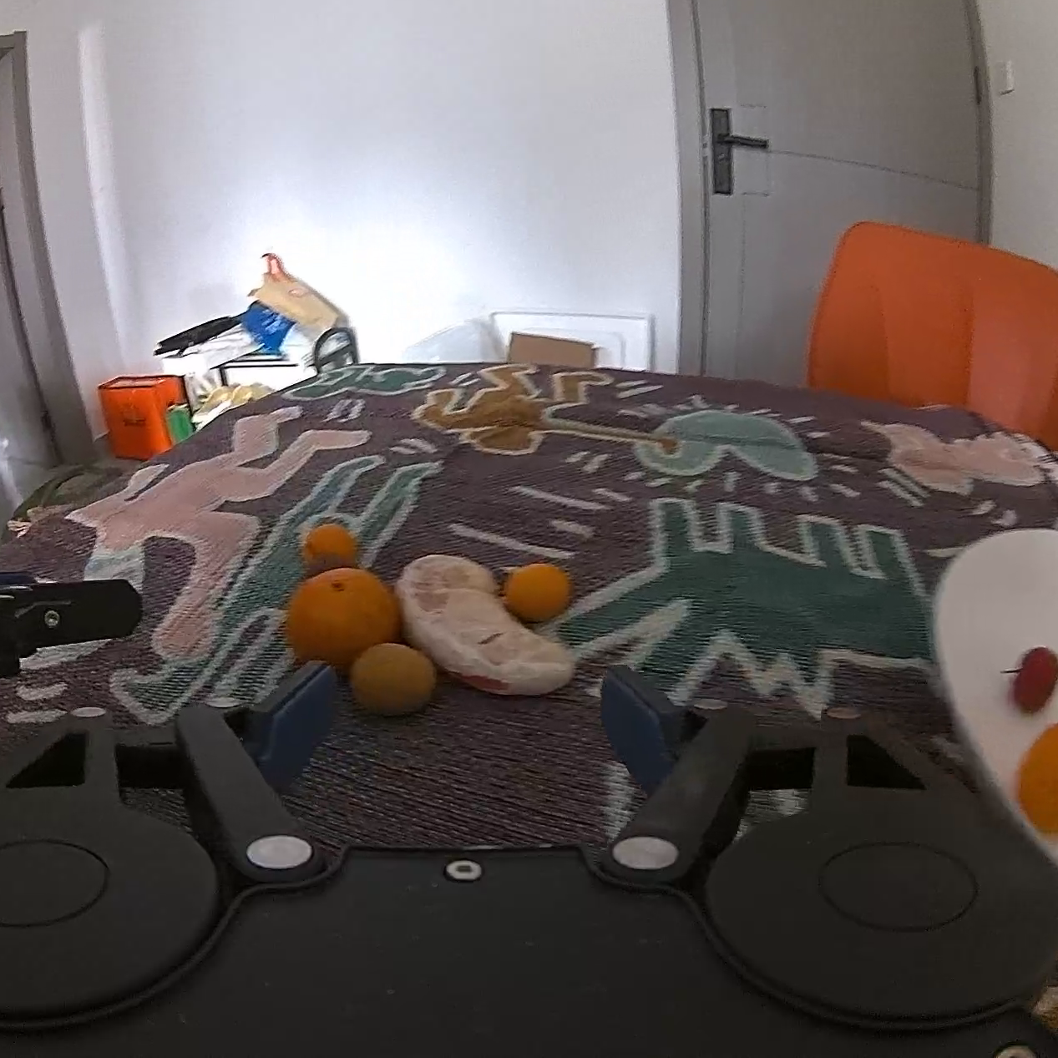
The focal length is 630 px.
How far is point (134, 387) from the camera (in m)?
2.204
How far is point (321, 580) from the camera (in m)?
0.225
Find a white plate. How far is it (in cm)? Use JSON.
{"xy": [978, 630], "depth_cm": 17.2}
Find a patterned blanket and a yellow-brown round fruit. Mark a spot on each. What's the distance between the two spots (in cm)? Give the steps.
Patterned blanket: pixel (755, 543), depth ≈ 27.5 cm
Yellow-brown round fruit: pixel (393, 679), depth ≈ 20.2 cm
Offset in the image plane ≈ 16.7 cm
Depth offset = 27.5 - 20.2 = 7.3 cm
Distance = √(offset in the image plane² + depth offset²) = √(16.7² + 7.3²) = 18.2 cm
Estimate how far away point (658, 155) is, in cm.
135.9
